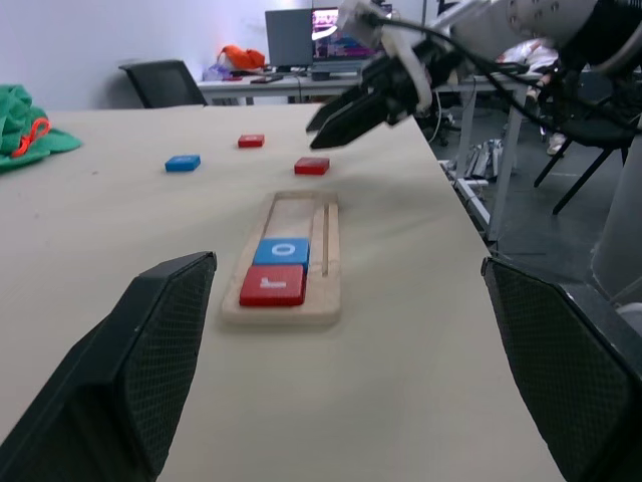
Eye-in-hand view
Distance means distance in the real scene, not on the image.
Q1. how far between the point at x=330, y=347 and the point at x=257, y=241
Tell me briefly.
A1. About 10.2 centimetres, straight-line.

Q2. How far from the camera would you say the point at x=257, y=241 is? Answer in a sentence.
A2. That's 25.6 centimetres.

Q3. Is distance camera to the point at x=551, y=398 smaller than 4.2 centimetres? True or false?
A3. False.

